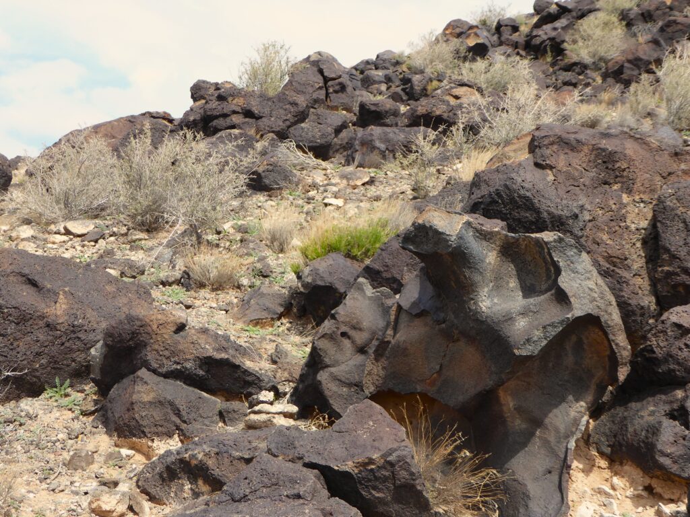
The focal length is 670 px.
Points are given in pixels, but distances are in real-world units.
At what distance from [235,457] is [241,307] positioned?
297 cm

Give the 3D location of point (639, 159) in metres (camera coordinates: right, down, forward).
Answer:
(1.96, -0.66, 4.45)

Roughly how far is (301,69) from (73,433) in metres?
13.8

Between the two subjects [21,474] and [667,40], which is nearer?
[21,474]

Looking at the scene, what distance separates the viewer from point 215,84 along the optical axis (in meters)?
15.9

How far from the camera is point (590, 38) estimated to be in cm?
1972

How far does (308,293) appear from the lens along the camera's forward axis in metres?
5.94

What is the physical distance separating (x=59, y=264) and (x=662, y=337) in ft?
14.2

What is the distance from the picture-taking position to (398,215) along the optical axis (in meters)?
7.80

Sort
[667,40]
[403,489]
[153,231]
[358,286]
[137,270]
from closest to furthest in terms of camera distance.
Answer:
1. [403,489]
2. [358,286]
3. [137,270]
4. [153,231]
5. [667,40]

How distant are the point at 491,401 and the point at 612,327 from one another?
754 mm

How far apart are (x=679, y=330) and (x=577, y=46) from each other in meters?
18.2

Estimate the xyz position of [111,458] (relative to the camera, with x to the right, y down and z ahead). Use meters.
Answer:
(-1.33, 1.14, 3.80)

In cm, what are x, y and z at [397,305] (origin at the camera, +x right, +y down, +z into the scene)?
(33, 30, 417)

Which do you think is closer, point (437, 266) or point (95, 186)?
point (437, 266)

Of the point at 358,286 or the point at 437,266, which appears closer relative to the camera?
the point at 437,266

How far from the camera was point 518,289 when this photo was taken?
11.8 feet

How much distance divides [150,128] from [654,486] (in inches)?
457

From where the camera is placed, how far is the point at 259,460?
9.78 ft

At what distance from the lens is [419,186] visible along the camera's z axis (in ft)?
32.5

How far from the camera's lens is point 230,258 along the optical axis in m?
7.28

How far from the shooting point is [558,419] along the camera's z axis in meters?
3.50

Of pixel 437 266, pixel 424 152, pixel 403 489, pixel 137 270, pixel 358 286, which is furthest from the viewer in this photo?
pixel 424 152
